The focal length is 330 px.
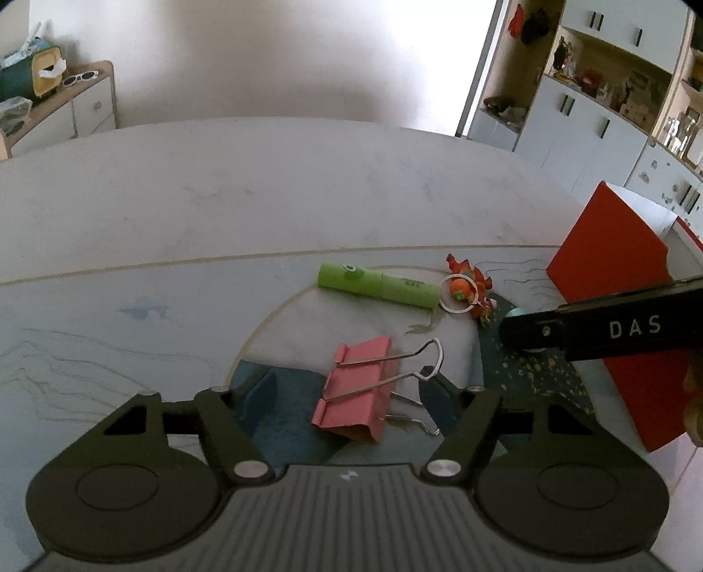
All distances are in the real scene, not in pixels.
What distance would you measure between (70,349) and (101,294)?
0.045 meters

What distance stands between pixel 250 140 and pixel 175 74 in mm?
718

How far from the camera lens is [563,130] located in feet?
5.344

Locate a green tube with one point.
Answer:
(377, 288)

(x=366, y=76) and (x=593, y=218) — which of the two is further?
(x=366, y=76)

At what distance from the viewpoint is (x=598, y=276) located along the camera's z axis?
213 mm

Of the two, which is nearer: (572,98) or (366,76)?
(366,76)

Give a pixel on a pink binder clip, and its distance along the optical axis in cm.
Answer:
(356,391), 14.6 cm

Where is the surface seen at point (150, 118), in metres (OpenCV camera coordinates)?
(-0.611, -0.559, 0.781)

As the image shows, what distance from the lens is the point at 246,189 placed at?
0.889 feet

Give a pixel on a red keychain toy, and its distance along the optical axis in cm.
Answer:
(468, 290), 21.7 cm

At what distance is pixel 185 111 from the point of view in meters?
0.810

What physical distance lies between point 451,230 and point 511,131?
8.031 ft

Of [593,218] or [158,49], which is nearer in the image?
[593,218]

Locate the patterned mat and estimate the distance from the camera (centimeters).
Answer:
(131, 334), 16.3 centimeters

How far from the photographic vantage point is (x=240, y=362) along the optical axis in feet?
0.548

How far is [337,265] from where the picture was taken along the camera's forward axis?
0.677 ft

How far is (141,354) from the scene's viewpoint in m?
0.156

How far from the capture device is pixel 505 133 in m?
2.136

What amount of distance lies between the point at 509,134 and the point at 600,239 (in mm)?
2468

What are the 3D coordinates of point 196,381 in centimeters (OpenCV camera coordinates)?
(-7.8, 4.1, 15.5)
